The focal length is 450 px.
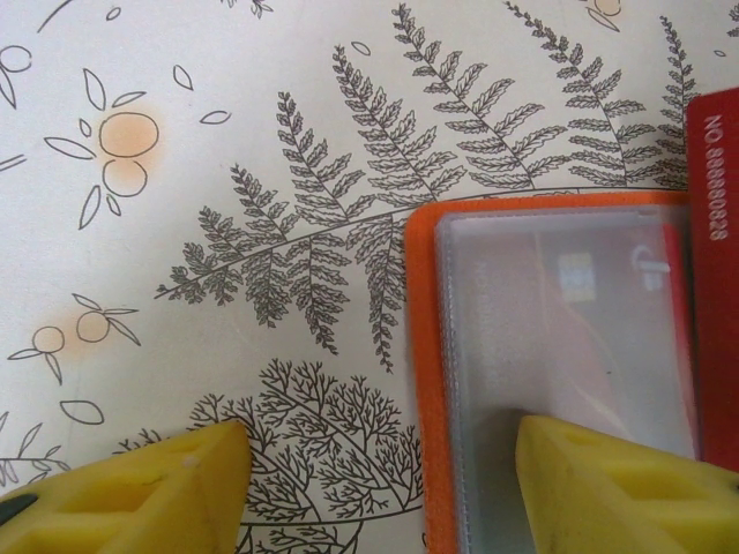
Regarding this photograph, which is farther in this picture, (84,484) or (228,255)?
(228,255)

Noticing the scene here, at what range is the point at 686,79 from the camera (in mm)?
119

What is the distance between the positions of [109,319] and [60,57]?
61 mm

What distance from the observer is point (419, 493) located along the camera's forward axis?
0.098 meters

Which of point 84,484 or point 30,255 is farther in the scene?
point 30,255

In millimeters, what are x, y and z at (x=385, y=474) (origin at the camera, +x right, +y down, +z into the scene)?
(3, 43, 98)

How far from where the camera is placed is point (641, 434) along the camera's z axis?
104 mm

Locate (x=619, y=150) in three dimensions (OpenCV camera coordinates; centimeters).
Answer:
(6.3, -3.2, 11.4)

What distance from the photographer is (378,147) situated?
10.7cm

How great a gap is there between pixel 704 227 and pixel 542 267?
36 millimetres

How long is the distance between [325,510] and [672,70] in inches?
5.52

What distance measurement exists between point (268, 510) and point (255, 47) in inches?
4.14

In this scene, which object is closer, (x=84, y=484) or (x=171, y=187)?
(x=84, y=484)

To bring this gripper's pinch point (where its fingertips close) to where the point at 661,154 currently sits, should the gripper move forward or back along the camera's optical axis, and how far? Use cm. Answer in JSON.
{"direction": "forward", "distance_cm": 2.1}

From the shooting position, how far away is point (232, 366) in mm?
98

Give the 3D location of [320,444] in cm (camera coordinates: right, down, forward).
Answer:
(-1.2, 3.6, 9.7)

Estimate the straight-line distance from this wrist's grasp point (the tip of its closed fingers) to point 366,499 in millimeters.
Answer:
15

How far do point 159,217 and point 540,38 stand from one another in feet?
0.342

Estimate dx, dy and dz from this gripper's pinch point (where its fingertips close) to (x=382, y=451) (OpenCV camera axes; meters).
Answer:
(0.000, 0.004, 0.005)

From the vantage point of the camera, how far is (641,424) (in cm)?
10.4

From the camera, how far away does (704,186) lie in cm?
10.0

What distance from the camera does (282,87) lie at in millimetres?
106

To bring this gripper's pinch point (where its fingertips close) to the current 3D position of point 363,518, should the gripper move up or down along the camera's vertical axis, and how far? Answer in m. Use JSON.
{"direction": "down", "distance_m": 0.018}

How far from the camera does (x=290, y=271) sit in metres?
0.101

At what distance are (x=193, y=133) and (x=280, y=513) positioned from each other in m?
0.086
